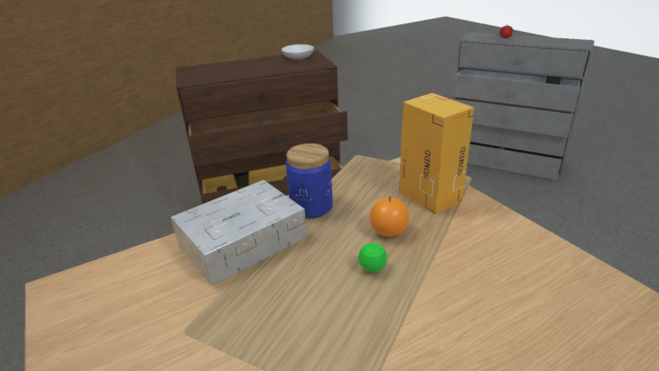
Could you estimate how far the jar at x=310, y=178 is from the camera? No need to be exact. Approx. 0.74m.
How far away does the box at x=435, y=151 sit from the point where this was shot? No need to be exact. Approx. 0.73m.
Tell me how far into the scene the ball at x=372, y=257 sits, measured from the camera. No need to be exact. Approx. 0.64m.
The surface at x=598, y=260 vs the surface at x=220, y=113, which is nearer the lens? The surface at x=598, y=260.
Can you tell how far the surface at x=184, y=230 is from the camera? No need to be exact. Approx. 0.68m.
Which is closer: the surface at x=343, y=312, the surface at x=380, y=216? The surface at x=343, y=312.
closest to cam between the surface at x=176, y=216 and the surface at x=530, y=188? The surface at x=176, y=216.
